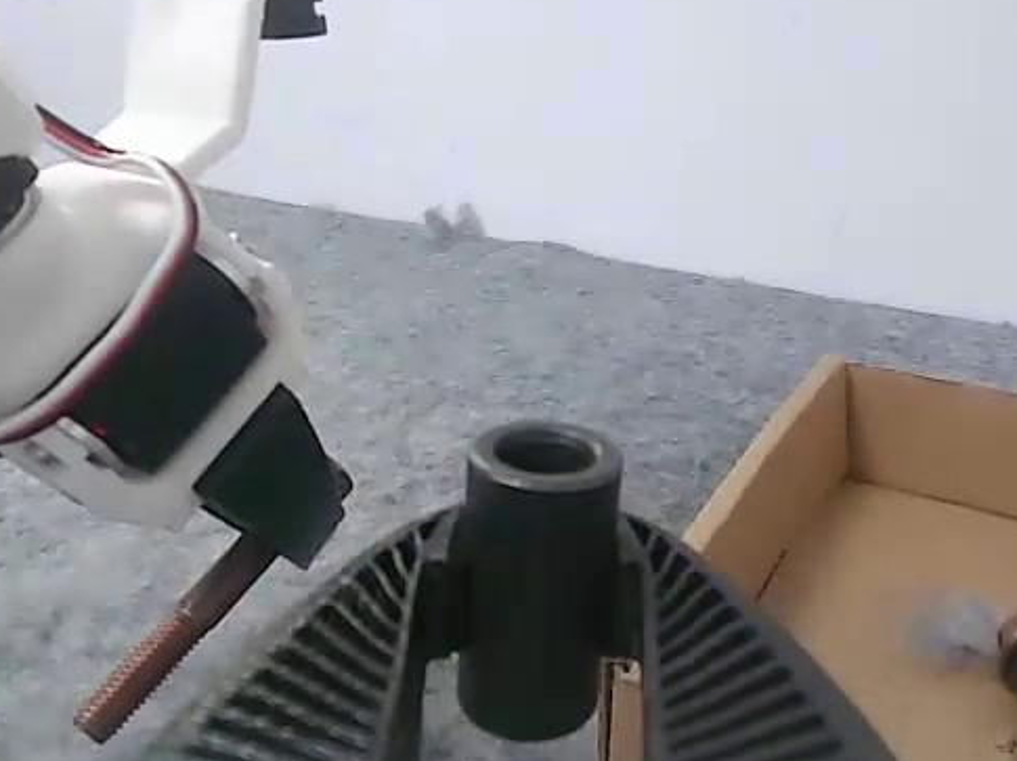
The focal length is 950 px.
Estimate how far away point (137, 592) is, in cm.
25.3
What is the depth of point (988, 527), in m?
0.26
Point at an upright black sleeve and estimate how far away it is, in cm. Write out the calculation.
Position in the image: (535, 602)
Endpoints: (534, 420), (534, 741)
Apparent span = 741 - 420 = 321 px
Physical span ~ 3.8 cm
Depth = focal length * physical span / apparent span = 950 * 3.8 / 321 = 11.2 cm
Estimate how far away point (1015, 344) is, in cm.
37.6
